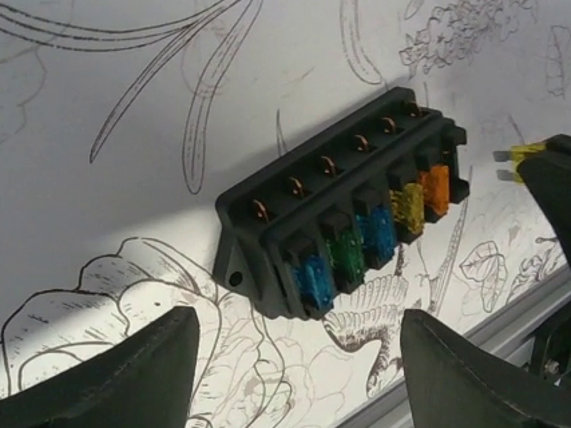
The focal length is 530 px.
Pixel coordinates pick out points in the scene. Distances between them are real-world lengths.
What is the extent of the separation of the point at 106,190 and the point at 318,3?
9.2cm

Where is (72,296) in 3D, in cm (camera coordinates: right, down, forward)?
(-6.1, 2.4, 15.0)

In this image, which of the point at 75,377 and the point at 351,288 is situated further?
the point at 351,288

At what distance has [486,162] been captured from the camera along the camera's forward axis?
0.273m

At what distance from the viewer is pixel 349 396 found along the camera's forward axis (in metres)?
0.254

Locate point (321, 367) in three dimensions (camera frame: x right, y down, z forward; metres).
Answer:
(0.016, 0.070, 0.233)

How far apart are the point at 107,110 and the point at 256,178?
0.052m

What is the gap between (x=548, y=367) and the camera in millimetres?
391

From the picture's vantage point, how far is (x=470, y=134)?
25.6 centimetres

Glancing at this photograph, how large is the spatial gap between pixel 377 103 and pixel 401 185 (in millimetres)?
39

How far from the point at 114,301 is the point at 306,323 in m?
0.087

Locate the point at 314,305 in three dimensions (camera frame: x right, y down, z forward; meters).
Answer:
(0.010, 0.030, 0.167)

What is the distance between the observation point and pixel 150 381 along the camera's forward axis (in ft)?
0.328

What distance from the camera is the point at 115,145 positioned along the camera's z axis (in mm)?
146

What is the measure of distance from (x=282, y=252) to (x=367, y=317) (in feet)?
0.330

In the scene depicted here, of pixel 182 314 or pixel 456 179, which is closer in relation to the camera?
pixel 182 314

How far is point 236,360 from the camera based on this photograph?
197 millimetres

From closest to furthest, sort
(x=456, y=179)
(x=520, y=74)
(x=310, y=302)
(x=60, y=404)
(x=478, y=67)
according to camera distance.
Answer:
(x=60, y=404)
(x=310, y=302)
(x=456, y=179)
(x=478, y=67)
(x=520, y=74)

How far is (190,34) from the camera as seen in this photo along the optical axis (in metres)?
0.152

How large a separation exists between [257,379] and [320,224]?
80 mm

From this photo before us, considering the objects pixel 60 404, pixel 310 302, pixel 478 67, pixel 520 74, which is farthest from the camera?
pixel 520 74

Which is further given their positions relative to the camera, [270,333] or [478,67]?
[478,67]

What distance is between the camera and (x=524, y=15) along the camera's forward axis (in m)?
0.257
